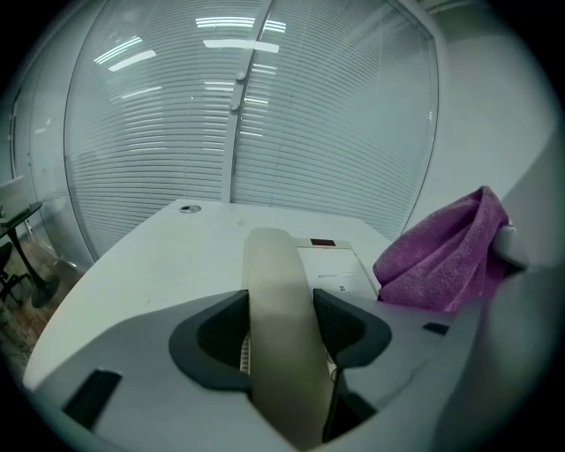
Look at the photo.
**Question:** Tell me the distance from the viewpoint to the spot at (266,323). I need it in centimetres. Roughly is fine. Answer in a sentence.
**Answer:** It's roughly 7cm from the lens.

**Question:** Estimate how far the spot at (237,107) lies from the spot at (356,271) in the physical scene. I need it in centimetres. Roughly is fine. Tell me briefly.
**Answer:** Just about 53cm.

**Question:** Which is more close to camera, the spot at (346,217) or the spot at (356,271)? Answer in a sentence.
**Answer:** The spot at (356,271) is closer to the camera.

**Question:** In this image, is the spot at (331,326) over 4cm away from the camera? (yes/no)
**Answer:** Yes.

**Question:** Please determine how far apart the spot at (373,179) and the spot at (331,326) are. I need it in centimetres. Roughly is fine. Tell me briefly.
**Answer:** 69cm or so.

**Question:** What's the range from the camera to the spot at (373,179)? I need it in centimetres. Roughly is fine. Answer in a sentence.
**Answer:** It's about 56cm away.

